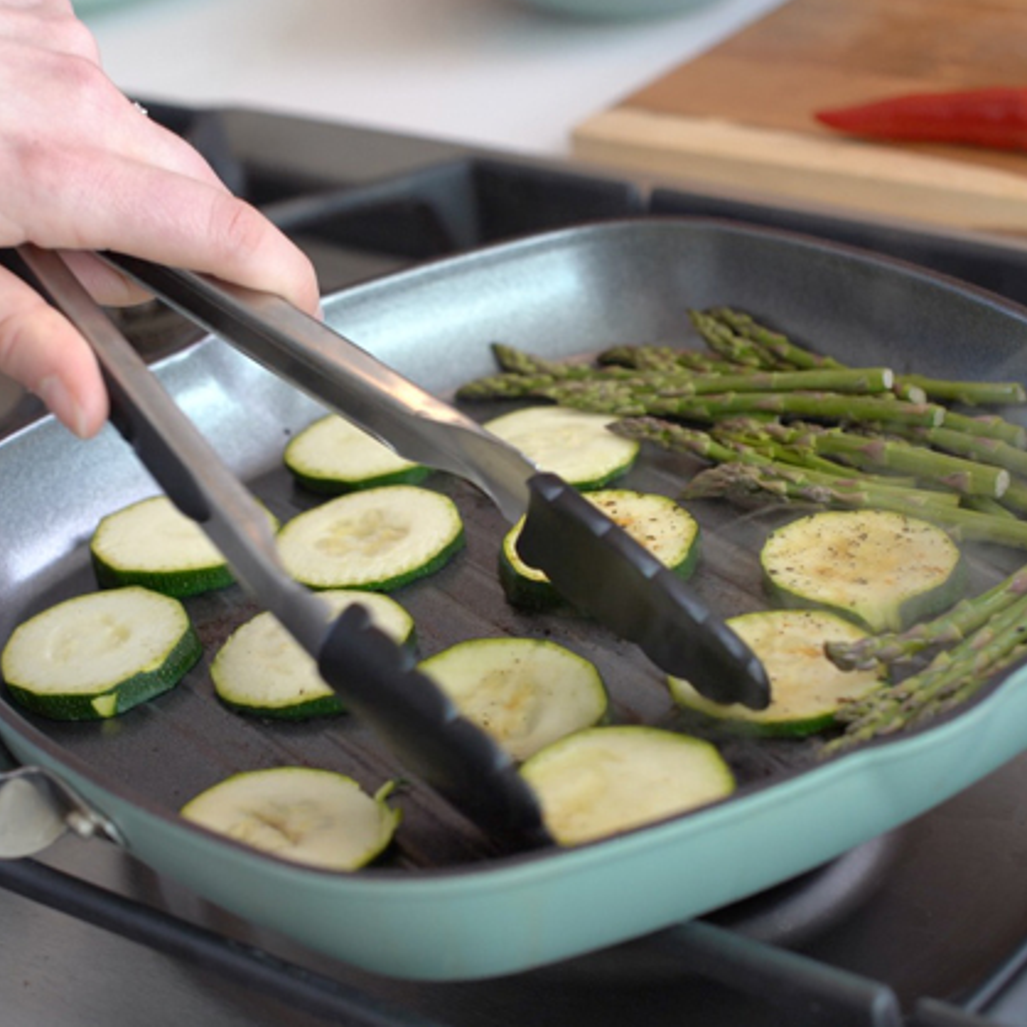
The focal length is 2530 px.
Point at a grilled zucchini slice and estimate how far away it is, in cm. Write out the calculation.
Location: (300, 816)
Edge pixels: (183, 807), (396, 829)
Size in the image = √((396 - 183)² + (829 - 807)²) = 214 px
Physical size ≈ 4.8 cm
Distance = focal length · physical size / size in the image = 2530 · 4.8 / 214 = 56.7 cm
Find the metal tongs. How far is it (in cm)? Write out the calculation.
Location: (418, 438)
Edge pixels: (20, 254), (765, 703)
Size in the image = √((765 - 20)² + (703 - 254)²) = 870 px
Physical size ≈ 19.4 cm
Distance = focal length · physical size / size in the image = 2530 · 19.4 / 870 = 56.4 cm
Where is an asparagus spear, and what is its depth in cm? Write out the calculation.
Location: (676, 384)
Edge pixels: (460, 389), (888, 379)
Size in the image = √((888 - 460)² + (389 - 379)²) = 428 px
Physical size ≈ 12.0 cm
Distance = focal length · physical size / size in the image = 2530 · 12.0 / 428 = 70.9 cm
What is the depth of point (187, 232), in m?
0.604
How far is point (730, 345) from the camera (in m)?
0.722
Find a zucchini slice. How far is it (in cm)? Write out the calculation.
Location: (622, 780)
Edge pixels: (534, 789), (728, 767)
Size in the image = √((728 - 534)² + (789 - 767)²) = 195 px
Physical size ≈ 4.3 cm
Distance = focal length · physical size / size in the image = 2530 · 4.3 / 195 = 55.8 cm
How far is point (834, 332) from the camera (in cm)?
72.4
